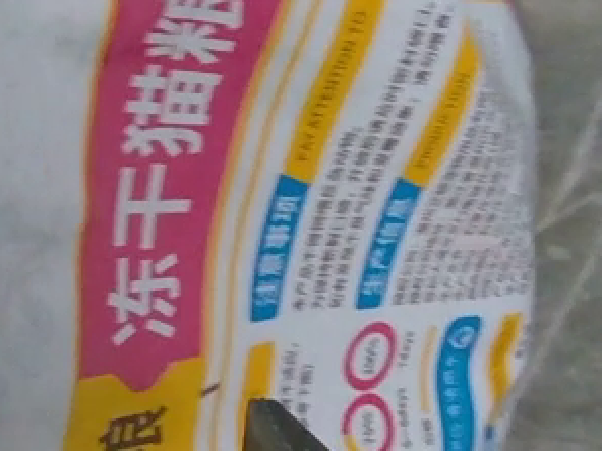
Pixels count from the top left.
**Question:** Which has more distance from the camera: pixel (15, 59) or pixel (580, 212)?
**Answer:** pixel (580, 212)

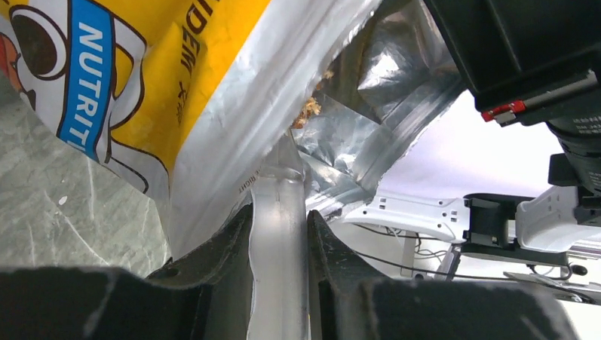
**Question:** Which has more distance from the camera: pixel (549, 237) or pixel (593, 324)?
**Answer:** pixel (593, 324)

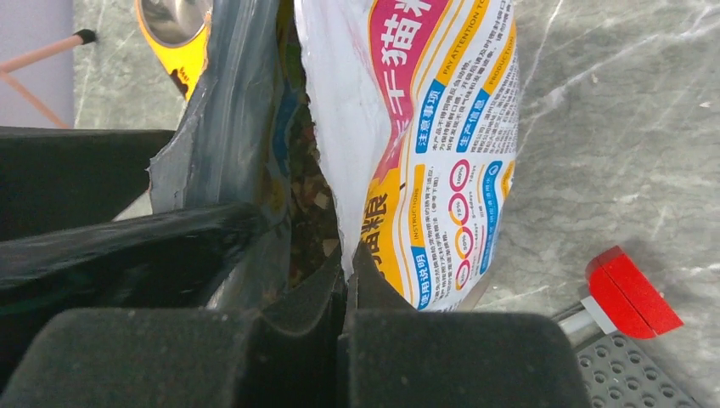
**Question:** Which has more distance from the camera: pixel (242, 143) or pixel (651, 87)?
**Answer:** pixel (651, 87)

